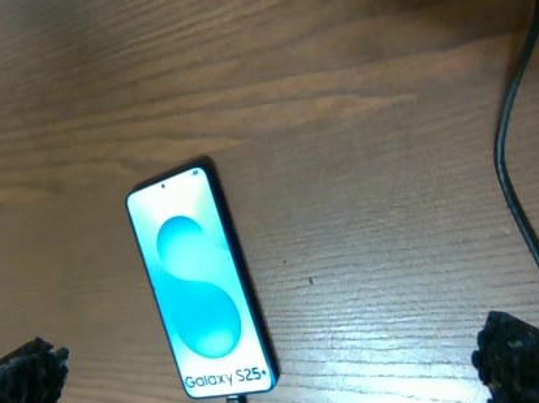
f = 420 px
What would a ruler say the phone near (179, 211) is, lengthwise?

about 16.0 cm

Looking at this photo, what's the depth of the phone near (179, 211)?

about 29.0 cm

